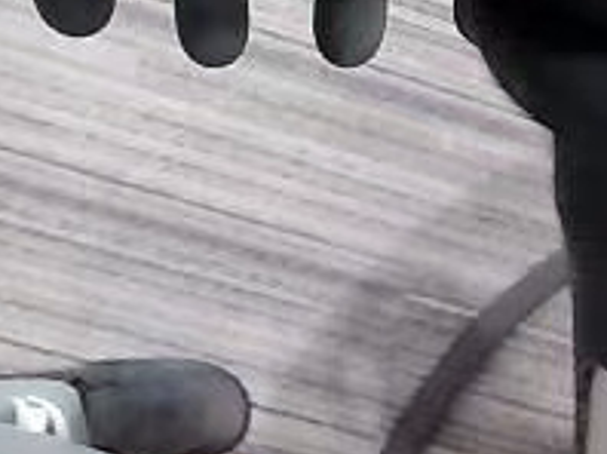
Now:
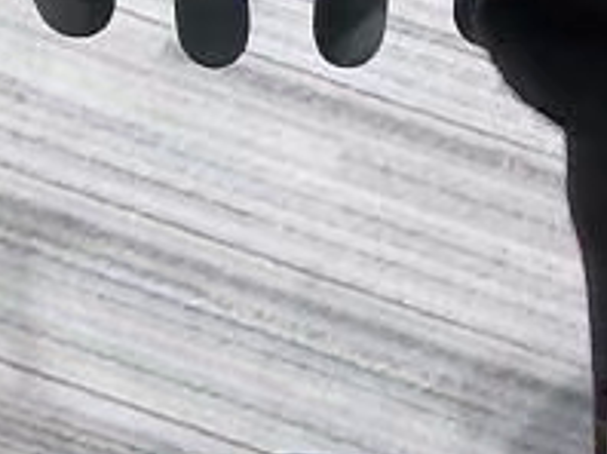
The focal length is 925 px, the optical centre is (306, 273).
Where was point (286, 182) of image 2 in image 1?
[84, 91]
